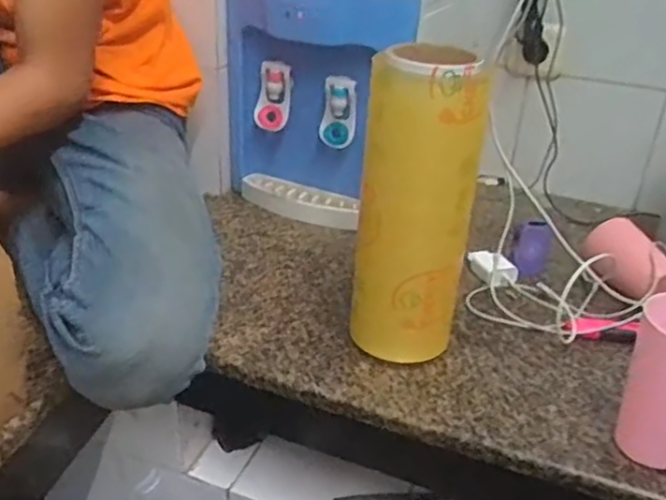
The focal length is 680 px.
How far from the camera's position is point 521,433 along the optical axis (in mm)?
650

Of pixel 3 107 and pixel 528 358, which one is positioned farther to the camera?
pixel 528 358

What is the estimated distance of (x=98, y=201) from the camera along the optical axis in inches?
25.87

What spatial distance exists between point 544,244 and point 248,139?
44.5 centimetres

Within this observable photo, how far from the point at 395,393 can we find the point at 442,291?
0.115 meters

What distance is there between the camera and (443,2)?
39.92 inches

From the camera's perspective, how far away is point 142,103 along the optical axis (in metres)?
0.832

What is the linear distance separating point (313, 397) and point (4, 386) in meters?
0.285

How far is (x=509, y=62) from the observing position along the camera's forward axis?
1022 millimetres

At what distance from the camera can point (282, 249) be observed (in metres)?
0.917

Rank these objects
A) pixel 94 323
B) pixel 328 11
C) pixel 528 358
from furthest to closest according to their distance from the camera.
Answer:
pixel 328 11
pixel 528 358
pixel 94 323

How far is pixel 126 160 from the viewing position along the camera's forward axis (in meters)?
0.714

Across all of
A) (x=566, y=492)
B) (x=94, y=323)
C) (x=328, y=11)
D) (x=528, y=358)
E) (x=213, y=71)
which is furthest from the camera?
(x=213, y=71)

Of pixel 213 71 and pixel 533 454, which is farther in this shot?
pixel 213 71

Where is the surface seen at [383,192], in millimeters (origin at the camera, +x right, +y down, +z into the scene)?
(47, -53, 632)

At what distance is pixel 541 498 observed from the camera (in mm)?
651

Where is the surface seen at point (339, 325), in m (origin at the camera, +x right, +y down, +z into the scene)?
(0.007, 0.086, 0.780)

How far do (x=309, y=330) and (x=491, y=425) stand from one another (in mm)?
224

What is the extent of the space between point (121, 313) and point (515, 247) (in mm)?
512

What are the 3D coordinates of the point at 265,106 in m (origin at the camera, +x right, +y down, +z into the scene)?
(-0.095, -0.201, 0.952)

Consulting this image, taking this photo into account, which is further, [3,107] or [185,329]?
[3,107]

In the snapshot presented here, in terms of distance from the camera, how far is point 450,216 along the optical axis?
63.6 cm

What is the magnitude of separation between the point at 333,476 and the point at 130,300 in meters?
0.398
